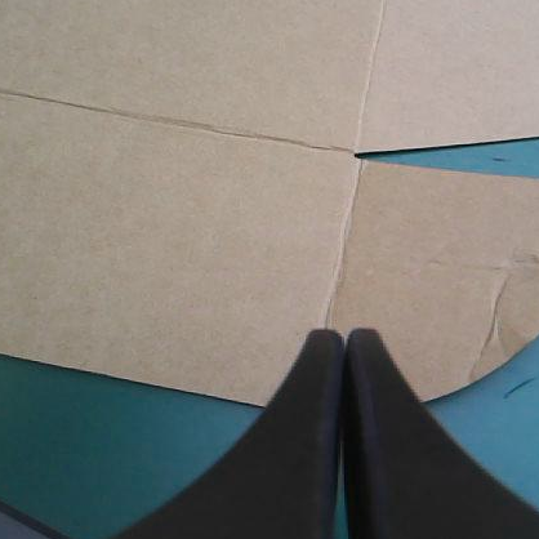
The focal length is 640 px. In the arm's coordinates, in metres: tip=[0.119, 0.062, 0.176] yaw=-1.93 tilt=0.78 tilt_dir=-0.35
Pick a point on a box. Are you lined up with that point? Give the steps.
Box: at (185, 225)
Where the gripper would land if lowered vertically: (338, 423)
Error right in the image ≈ -0.059 m
Error up in the image ≈ 0.070 m
Image right, in the arm's axes = (cos(yaw), sin(yaw)) = (cos(-1.93), sin(-1.93)) = (-0.352, -0.936)
Image up, in the arm's axes = (-sin(yaw), cos(yaw)) = (0.936, -0.352)
Move = error right × image right + error up × image up = -0.059 × (-0.352, -0.936) + 0.070 × (0.936, -0.352) = (0.086, 0.031) m
New position = tip + move = (0.119, 0.062) + (0.086, 0.031) = (0.205, 0.093) m
Distance to move = √(0.086² + 0.031²) = 0.091 m
Lined up (within 0.02 m)? 0.091 ≥ 0.02, so no
